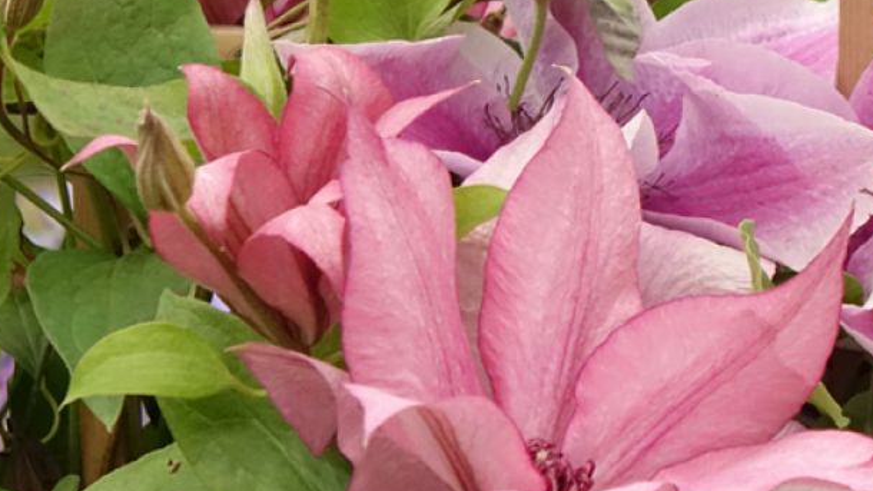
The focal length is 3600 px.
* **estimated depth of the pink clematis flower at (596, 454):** 116 centimetres.
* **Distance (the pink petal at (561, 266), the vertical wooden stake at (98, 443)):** 29 centimetres.
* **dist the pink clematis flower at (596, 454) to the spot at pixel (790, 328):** 8 centimetres.
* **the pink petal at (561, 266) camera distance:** 116 centimetres.
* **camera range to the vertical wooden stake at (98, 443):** 137 centimetres.
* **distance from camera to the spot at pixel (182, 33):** 131 centimetres.
